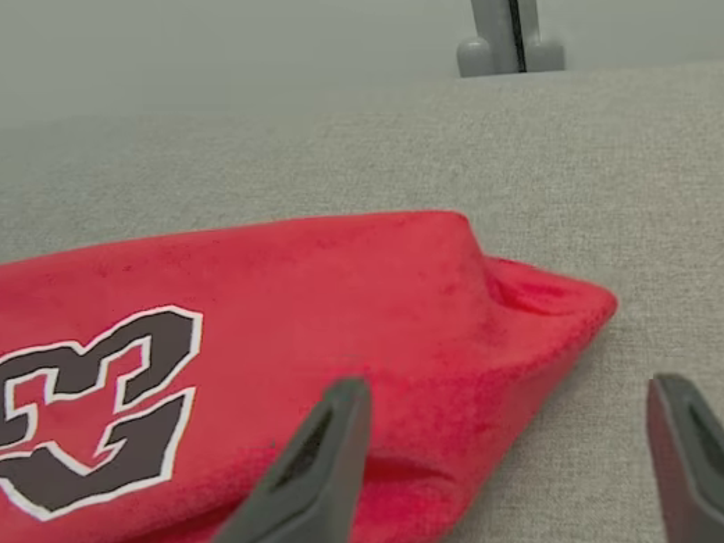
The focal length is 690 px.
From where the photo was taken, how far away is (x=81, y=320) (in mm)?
255

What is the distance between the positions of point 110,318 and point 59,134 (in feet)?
0.941

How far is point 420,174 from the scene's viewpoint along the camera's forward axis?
0.325 meters

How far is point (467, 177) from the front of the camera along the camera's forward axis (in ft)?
1.027

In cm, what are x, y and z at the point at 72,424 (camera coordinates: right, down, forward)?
(-8.3, 4.5, 21.7)

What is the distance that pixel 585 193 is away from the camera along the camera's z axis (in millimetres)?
280

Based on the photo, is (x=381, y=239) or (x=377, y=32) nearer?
(x=381, y=239)

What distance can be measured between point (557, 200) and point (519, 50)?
1.619 feet

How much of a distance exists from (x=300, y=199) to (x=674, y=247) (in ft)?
0.561

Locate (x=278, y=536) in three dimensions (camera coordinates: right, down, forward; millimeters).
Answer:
(-9, 29, 77)

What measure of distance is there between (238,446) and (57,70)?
2.761 ft

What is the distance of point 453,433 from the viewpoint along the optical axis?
0.558 feet

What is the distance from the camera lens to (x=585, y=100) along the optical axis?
0.350 metres

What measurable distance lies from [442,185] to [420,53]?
18.76 inches

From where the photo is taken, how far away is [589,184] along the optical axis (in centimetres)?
28.5

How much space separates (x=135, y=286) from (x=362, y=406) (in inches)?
6.93

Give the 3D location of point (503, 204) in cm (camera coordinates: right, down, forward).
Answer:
(5.9, -2.8, 28.8)

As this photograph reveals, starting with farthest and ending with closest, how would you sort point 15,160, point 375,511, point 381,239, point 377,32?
point 377,32, point 15,160, point 381,239, point 375,511

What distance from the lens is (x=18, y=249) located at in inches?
14.50

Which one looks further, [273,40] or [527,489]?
[273,40]

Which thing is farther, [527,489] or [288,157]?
[288,157]

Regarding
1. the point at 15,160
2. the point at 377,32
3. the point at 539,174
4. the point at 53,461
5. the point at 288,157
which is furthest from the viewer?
the point at 377,32

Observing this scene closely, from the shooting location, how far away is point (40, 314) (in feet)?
0.866
